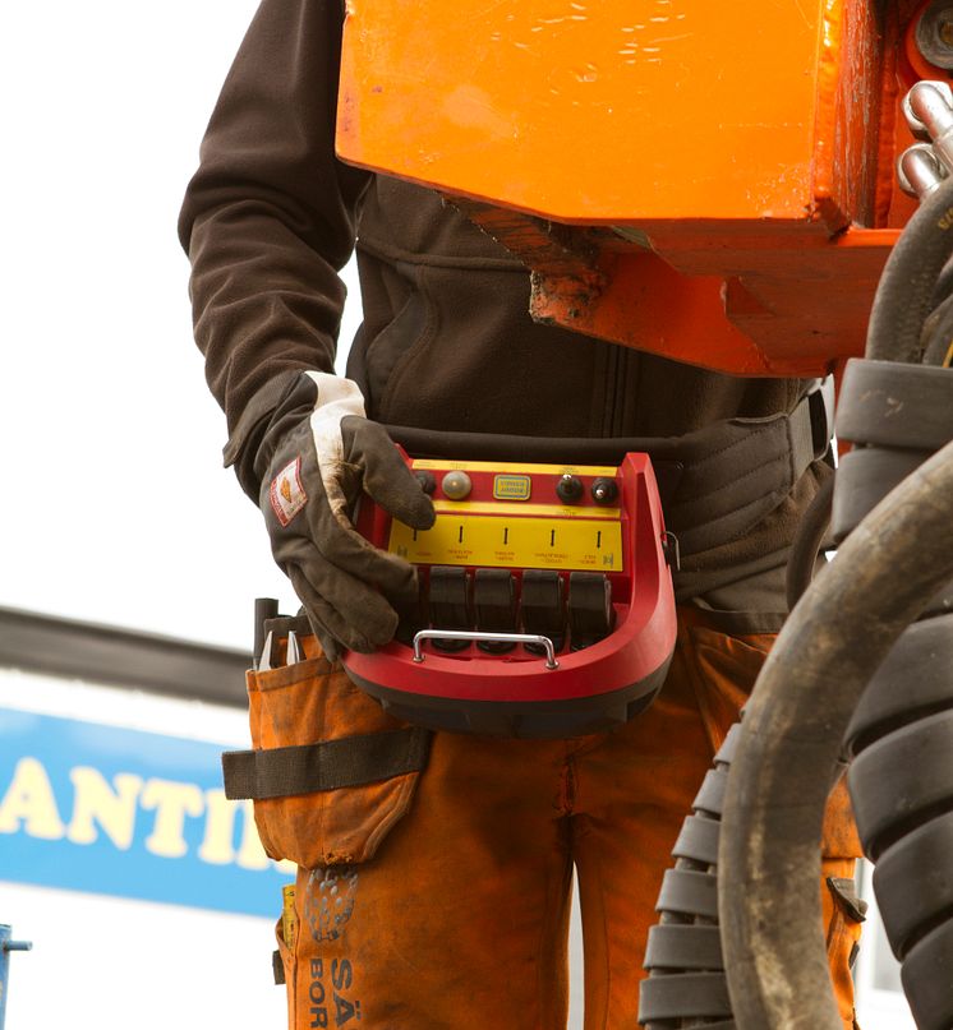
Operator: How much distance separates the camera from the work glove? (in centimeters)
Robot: Around 182 centimeters.
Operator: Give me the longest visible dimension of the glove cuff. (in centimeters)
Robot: Around 13 centimeters.
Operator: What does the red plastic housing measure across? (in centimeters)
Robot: Around 25 centimeters.
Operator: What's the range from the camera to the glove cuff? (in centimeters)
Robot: Around 197 centimeters.
